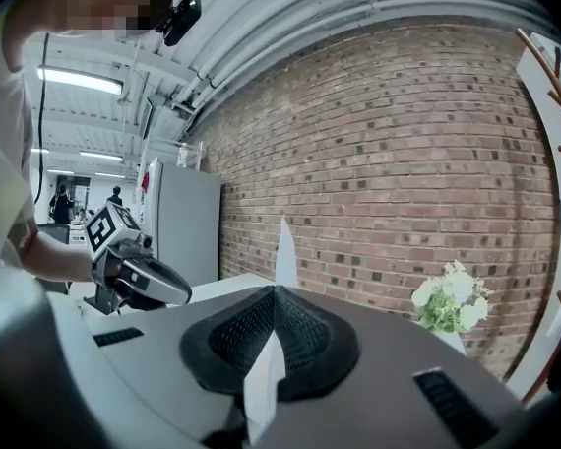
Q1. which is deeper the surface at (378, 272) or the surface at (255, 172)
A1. The surface at (255, 172)

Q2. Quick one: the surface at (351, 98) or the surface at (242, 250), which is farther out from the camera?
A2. The surface at (242, 250)

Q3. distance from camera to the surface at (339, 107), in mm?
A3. 661 mm

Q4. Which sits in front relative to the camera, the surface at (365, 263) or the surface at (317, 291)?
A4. The surface at (365, 263)

